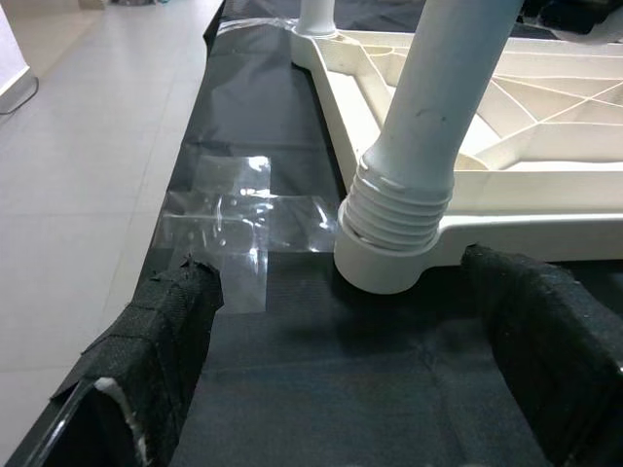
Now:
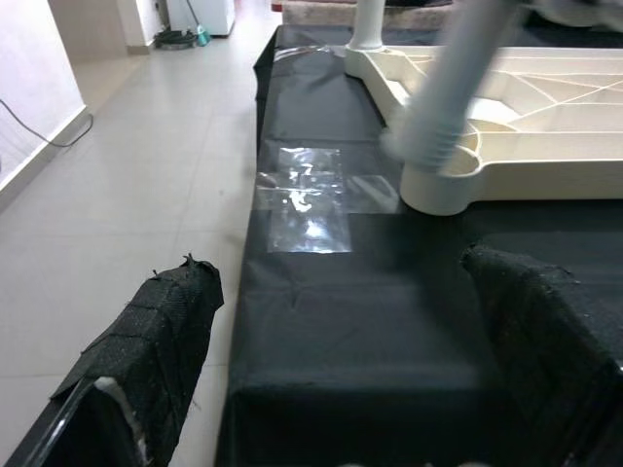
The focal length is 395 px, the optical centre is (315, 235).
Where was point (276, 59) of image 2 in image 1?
[220, 33]
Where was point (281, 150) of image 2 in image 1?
[202, 159]
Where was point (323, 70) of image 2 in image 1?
[268, 51]
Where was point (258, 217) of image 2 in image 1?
[156, 258]
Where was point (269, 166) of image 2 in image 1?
[182, 182]
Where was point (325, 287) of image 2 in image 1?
[221, 366]
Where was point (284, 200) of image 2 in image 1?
[192, 234]
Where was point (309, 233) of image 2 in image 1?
hidden
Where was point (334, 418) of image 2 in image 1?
out of view
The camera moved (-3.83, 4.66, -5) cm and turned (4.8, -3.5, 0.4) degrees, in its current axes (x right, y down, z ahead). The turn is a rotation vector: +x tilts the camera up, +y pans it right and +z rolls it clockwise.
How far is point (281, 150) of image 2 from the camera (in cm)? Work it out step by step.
Match in image 1: (202, 159)
Lens distortion: small
With the camera's turn undone = (202, 159) rotated by (-4.8, 3.5, -0.4) degrees = (229, 194)
Shift in x = 229 − 281 = -52 px
Pixels from centre = 229 − 315 = -86 px
Depth = (focal length × move right − pixels from centre × move ahead) / shift = (395 × (-3.83) − (-86) × (-5)) / (-52) = (-1512.85 − 430) / (-52) = -1942.85 / (-52) = 37.4 cm
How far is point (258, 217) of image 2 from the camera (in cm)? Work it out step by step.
Match in image 1: (156, 258)
Lens distortion: small
With the camera's turn undone = (156, 258) rotated by (-4.8, 3.5, -0.4) degrees = (182, 292)
Shift in x = 182 − 258 = -76 px
Pixels from centre = 182 − 315 = -133 px
Depth = (focal length × move right − pixels from centre × move ahead) / shift = (395 × (-3.83) − (-133) × (-5)) / (-76) = (-1512.85 − 665) / (-76) = -2177.85 / (-76) = 28.7 cm
